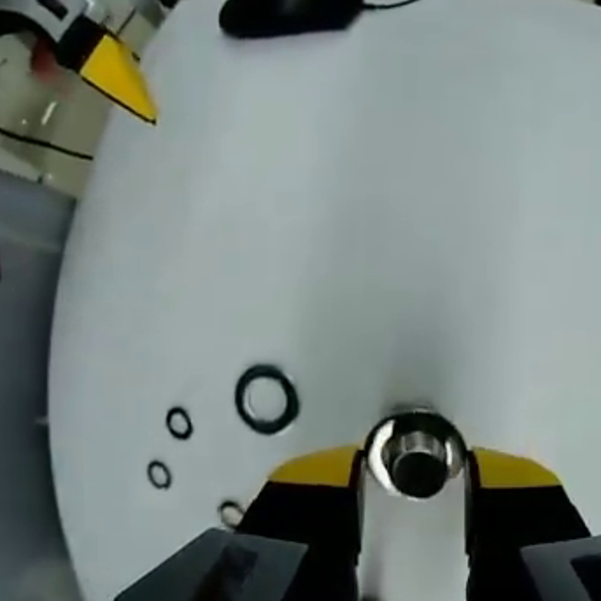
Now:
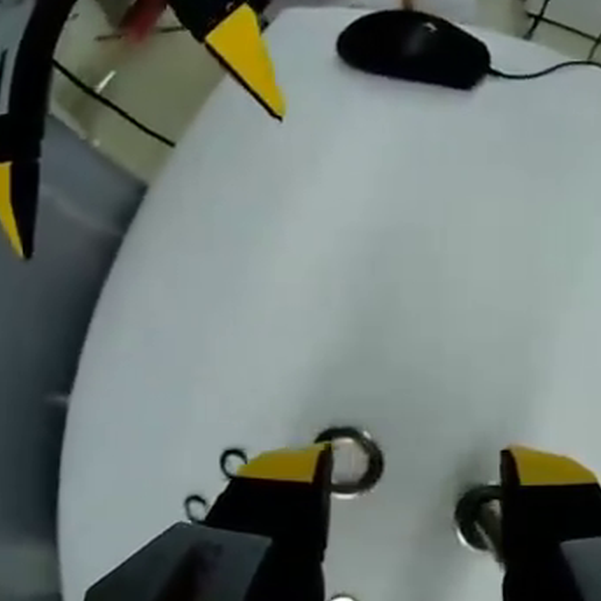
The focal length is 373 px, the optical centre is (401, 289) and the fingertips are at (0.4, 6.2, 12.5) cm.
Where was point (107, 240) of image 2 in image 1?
[51, 257]
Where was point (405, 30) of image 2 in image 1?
out of view
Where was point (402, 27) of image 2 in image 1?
out of view
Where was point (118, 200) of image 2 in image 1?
[54, 220]
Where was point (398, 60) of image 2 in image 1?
[277, 19]
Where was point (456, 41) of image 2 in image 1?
out of view
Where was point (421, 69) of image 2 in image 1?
[297, 22]
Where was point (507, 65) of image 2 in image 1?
out of view
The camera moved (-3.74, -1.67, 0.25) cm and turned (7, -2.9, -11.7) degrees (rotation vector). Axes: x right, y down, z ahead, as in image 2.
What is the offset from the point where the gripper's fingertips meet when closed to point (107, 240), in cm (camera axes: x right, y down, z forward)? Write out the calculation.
Match in image 1: (51, 257)
Lens distortion: too large to triangulate
Depth by eye ≈ 19.8 cm
Right of the camera ≈ -20.4 cm
Down from the camera ≈ -3.4 cm
Offset = (right, down, depth) − fingertips = (-20.4, -3.4, 19.8) − (0.4, 6.2, 12.5) = (-20.8, -9.6, 7.3) cm
Would closing now pinch that exact spot? no
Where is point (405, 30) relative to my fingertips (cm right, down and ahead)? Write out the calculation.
Match in image 1: out of view, so can't triangulate
Depth by eye ≈ 20.8 cm
Right of the camera ≈ 0.3 cm
Down from the camera ≈ -17.5 cm
Offset = (right, down, depth) − fingertips = (0.3, -17.5, 20.8) − (0.4, 6.2, 12.5) = (-0.1, -23.7, 8.3) cm
Would closing now pinch that exact spot? no
